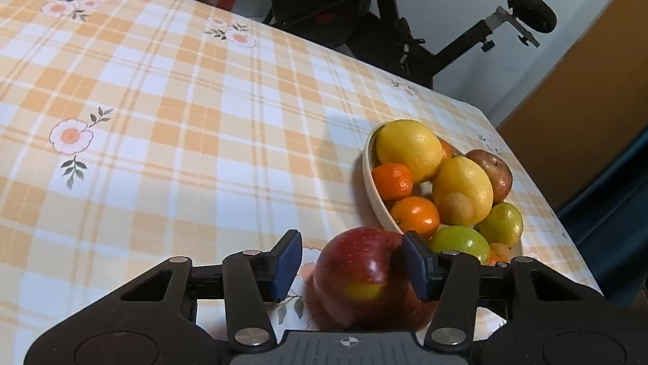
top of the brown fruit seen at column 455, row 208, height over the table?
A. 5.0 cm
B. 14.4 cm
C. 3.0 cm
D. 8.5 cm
A
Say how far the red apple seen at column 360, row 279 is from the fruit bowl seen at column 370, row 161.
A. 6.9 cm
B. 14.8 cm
B
